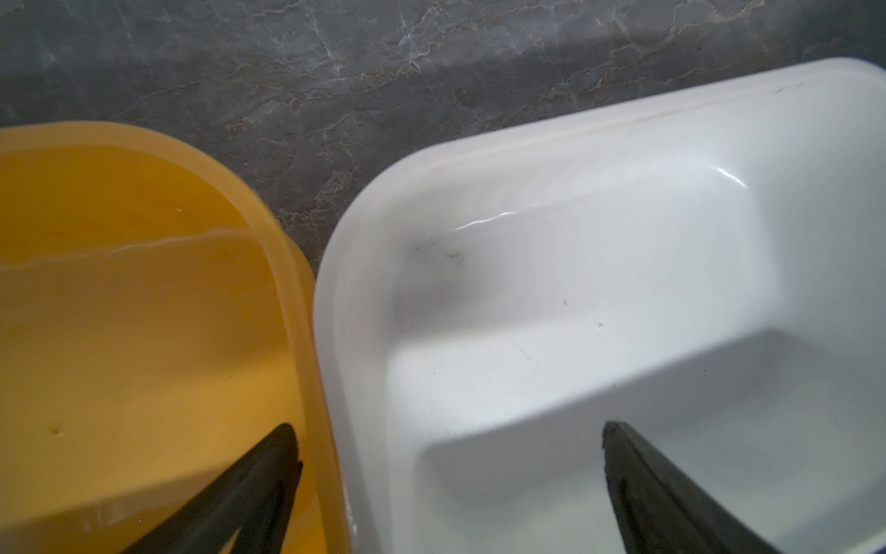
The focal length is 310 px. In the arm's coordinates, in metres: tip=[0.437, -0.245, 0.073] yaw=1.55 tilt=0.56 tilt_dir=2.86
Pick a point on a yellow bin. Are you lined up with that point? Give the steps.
Yellow bin: at (158, 362)
Spot straight below the gripper: (428, 388)
Offset right in the picture ≈ -0.116 m
Offset up in the picture ≈ 0.016 m
Picture right, in the arm's axes = (cos(yaw), sin(yaw)) = (cos(1.55), sin(1.55)) = (0.021, 1.000)
Picture up, in the arm's axes = (-sin(yaw), cos(yaw)) = (-1.000, 0.021)
Move = offset right × picture right + offset up × picture up = -0.116 × (0.021, 1.000) + 0.016 × (-1.000, 0.021) = (-0.018, -0.116) m
Goal = tip + move = (0.437, -0.245) + (-0.018, -0.116) = (0.419, -0.361) m
Length of the move = √((-0.018)² + (-0.116)²) = 0.117 m
Lined up (within 0.02 m)? 0.117 ≥ 0.02, so no
